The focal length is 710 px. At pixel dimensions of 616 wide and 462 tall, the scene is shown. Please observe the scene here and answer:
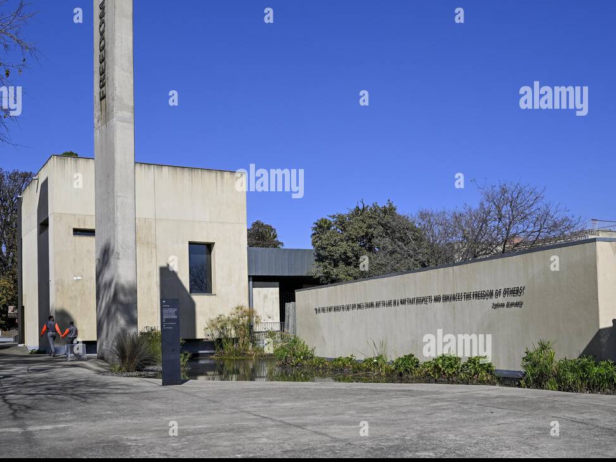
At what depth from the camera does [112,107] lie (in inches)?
865

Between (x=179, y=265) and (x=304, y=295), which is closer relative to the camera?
(x=304, y=295)

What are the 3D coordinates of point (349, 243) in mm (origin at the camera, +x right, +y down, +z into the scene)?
(2838, 816, 48363)

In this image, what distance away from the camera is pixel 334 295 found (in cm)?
2548

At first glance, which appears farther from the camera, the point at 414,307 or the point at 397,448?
the point at 414,307

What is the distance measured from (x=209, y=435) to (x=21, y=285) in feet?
124

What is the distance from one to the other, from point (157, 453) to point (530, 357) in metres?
10.0

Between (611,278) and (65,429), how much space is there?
10.8 meters

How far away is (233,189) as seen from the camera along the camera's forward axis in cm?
3813

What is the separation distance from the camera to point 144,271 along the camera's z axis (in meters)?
34.8

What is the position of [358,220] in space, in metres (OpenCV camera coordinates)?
(3.52, -0.76, 49.42)

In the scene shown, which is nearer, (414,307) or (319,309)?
(414,307)

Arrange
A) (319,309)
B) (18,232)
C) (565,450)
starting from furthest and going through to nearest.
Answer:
(18,232) → (319,309) → (565,450)

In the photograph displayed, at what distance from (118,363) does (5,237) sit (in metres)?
43.9

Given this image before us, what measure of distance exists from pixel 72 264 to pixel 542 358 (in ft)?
78.6

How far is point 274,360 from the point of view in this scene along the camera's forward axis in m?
30.1

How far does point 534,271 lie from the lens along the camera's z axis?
53.3ft

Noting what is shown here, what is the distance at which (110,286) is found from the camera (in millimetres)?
21679

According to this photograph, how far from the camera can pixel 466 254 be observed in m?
35.7

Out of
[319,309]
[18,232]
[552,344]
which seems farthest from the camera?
[18,232]

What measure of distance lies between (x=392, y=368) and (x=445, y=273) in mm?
2986

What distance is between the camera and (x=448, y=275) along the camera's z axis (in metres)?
19.3

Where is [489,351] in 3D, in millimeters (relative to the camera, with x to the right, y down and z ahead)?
(4396, 2918, 17559)
